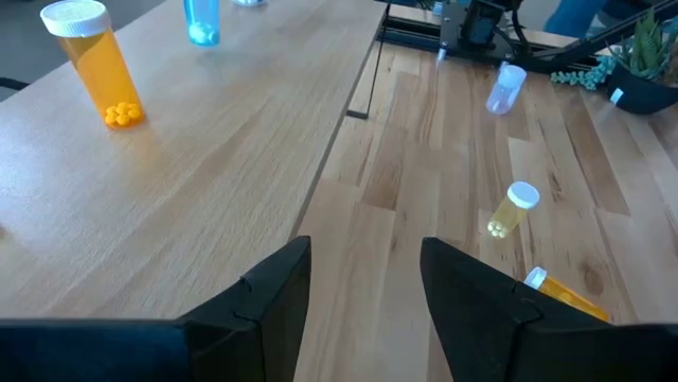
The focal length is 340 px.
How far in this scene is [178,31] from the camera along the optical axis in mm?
282

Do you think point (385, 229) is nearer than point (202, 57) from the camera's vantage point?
No

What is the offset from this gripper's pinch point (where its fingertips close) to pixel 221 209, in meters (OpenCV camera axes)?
(-0.069, -0.011, 0.060)

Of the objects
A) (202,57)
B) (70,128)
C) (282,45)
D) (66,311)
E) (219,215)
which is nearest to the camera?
(66,311)

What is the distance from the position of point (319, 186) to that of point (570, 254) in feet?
0.889

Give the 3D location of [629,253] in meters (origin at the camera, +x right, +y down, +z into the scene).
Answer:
(0.303, 0.062, 0.356)

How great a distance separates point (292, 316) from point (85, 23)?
6.63 inches

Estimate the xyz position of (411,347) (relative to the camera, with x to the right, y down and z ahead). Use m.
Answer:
(0.057, 0.125, 0.277)

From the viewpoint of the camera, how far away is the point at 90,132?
0.644 feet

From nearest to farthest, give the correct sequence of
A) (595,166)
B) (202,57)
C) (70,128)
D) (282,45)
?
(70,128) → (202,57) → (282,45) → (595,166)

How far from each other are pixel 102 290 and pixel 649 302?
0.434 m

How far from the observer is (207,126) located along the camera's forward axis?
0.208 m

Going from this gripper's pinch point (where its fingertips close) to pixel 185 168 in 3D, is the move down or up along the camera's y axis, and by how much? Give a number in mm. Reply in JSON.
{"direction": "up", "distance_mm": 33}

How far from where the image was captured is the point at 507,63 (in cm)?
58.4

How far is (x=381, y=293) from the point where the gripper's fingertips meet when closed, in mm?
210

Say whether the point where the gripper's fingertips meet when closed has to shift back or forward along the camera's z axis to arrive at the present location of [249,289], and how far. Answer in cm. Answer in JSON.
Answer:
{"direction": "back", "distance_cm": 4.0}

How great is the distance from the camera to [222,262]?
15.2 cm

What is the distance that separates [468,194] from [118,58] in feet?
1.135

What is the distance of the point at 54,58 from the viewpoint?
6.391 ft

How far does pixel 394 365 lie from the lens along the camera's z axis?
26.8 cm

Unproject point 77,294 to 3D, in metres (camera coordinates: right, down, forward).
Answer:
(-0.107, 0.041, 0.137)

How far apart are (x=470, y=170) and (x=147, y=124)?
348mm

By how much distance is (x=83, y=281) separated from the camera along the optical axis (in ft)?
0.460

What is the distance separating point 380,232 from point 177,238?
22.3 cm

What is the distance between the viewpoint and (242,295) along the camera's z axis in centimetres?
6.7

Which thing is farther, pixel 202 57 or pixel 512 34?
pixel 512 34

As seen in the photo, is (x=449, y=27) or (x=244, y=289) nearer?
(x=244, y=289)
